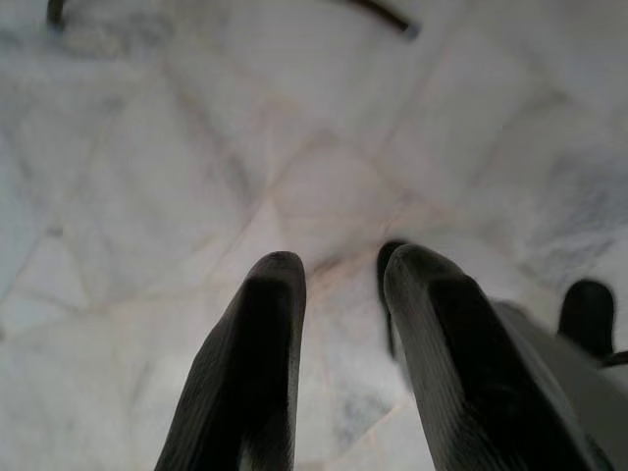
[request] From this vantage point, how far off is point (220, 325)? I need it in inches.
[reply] 3 in
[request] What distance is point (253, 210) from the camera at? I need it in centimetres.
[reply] 67 cm
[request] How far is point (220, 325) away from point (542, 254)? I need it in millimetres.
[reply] 666 mm
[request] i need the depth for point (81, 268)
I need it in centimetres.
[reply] 72 cm
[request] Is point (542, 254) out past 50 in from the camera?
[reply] No
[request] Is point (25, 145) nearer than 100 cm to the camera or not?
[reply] Yes
